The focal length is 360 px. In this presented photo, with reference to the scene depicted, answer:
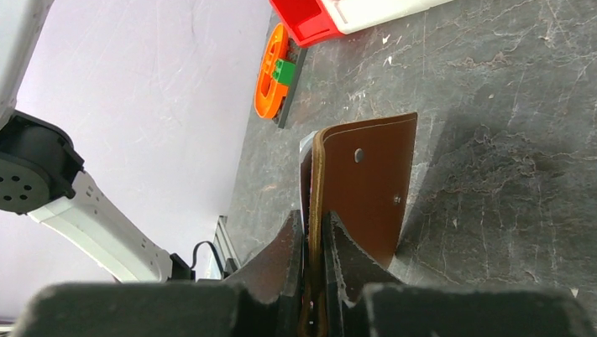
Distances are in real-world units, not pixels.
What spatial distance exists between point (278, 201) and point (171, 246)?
1.556ft

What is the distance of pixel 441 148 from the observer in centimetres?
23.1

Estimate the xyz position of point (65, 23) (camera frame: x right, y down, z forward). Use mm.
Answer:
(-444, -278, 721)

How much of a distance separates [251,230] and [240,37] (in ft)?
1.495

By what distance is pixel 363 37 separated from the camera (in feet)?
1.180

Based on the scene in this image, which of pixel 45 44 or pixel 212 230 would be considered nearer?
pixel 45 44

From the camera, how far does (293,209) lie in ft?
1.489

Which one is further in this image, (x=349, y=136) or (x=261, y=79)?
(x=261, y=79)

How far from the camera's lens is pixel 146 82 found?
0.785 m

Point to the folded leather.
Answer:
[371,183]

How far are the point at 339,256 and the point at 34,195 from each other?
407 millimetres

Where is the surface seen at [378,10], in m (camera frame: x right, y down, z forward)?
(0.059, -0.116, 0.265)

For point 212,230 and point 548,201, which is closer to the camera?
point 548,201

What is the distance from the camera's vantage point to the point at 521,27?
190 millimetres

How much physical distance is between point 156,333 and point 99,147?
853 millimetres

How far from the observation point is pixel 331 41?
436mm

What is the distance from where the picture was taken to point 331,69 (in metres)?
0.420

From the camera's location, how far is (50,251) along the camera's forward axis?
0.782 metres
